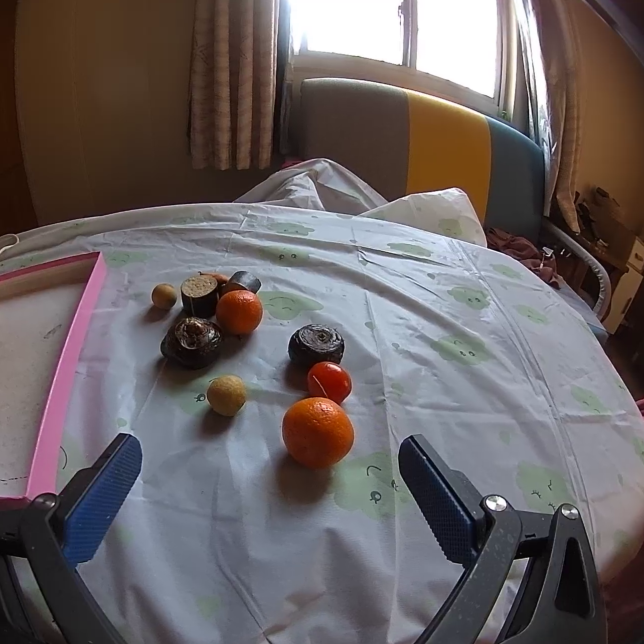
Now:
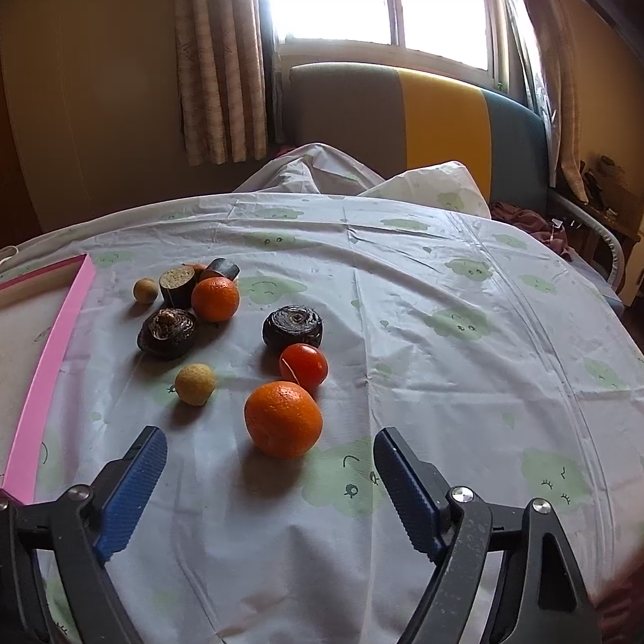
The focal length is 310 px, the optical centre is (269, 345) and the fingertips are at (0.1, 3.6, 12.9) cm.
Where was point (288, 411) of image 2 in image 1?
[329, 425]
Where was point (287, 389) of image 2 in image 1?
[327, 405]
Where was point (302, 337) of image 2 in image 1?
[327, 356]
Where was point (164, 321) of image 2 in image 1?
[192, 330]
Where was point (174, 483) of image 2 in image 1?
[210, 491]
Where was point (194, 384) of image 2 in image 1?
[229, 395]
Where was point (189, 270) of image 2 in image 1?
[211, 280]
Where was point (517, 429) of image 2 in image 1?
[512, 446]
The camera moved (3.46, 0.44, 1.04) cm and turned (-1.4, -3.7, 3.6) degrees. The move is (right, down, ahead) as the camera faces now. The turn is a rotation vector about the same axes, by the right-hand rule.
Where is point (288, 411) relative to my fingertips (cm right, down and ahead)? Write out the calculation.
Same point in image 1: (329, 425)
Lens distortion: small
With the camera's turn undone = (329, 425) rotated by (1.4, 3.7, -3.6) degrees = (354, 414)
Shift in x = 354 - 288 = 66 px
Pixels from centre = 354 - 269 = 85 px
Depth = (focal length * move right - pixels from centre * move ahead) / shift = (310 * 3.46 - 85 * 1.04) / 66 = (1072.6 - 88.4) / 66 = 984.2 / 66 = 14.9 cm
Right of the camera = (x - centre x) * depth / focal length = (288 - 269) * 14.9 / 310 = 0.9 cm
Down from the camera = (y - centre y) * depth / focal length = (411 - 345) * 14.9 / 310 = 3.2 cm
From the fingertips = (right, down, depth) - fingertips = (0.9, 3.2, 14.9) - (0.1, 3.6, 12.9) = (0.8, -0.4, 2.0) cm
If I closed now, would that point be between the fingertips? no
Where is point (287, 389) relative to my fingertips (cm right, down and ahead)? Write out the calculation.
Same point in image 1: (327, 405)
Lens distortion: small
With the camera's turn undone = (327, 405) rotated by (1.4, 3.7, -3.6) degrees = (351, 394)
Shift in x = 351 - 287 = 64 px
Pixels from centre = 351 - 269 = 82 px
Depth = (focal length * move right - pixels from centre * move ahead) / shift = (310 * 3.46 - 82 * 1.04) / 64 = (1072.6 - 85.28) / 64 = 987.32 / 64 = 15.4 cm
Right of the camera = (x - centre x) * depth / focal length = (287 - 269) * 15.4 / 310 = 0.9 cm
Down from the camera = (y - centre y) * depth / focal length = (389 - 345) * 15.4 / 310 = 2.2 cm
From the fingertips = (right, down, depth) - fingertips = (0.9, 2.2, 15.4) - (0.1, 3.6, 12.9) = (0.8, -1.4, 2.5) cm
If I closed now, would that point be between the fingertips? no
